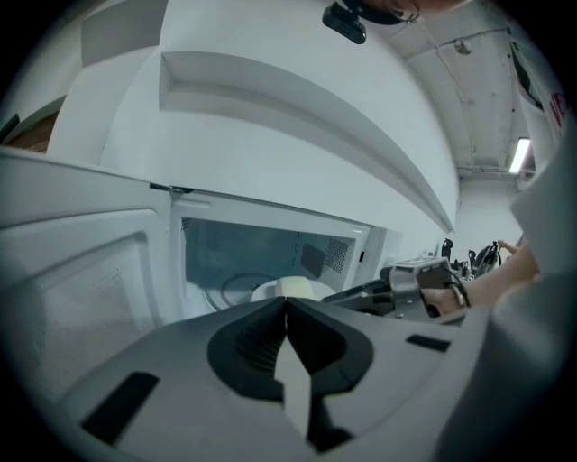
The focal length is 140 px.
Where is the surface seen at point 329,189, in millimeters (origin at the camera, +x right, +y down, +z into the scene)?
(184, -191, 586)

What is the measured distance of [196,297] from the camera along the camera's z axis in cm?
21.9

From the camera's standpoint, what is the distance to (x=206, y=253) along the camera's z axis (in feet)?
1.159

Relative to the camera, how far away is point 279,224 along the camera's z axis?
17.5 centimetres

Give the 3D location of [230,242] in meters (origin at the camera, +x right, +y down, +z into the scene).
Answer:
(-0.177, 0.034, 0.393)

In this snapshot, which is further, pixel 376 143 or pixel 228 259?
pixel 376 143

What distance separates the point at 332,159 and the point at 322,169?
79 mm

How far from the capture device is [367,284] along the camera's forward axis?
0.523 ft

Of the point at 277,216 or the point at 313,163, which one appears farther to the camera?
the point at 313,163

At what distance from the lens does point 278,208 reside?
0.558 feet

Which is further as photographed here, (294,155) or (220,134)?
(294,155)

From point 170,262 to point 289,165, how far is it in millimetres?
495

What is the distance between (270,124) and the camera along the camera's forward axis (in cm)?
43.9

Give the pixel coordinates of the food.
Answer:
[293,290]

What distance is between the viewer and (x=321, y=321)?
6.7 centimetres

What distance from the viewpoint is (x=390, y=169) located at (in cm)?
75.8

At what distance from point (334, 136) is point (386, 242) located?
0.571m

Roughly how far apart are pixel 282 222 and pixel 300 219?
0.086 feet
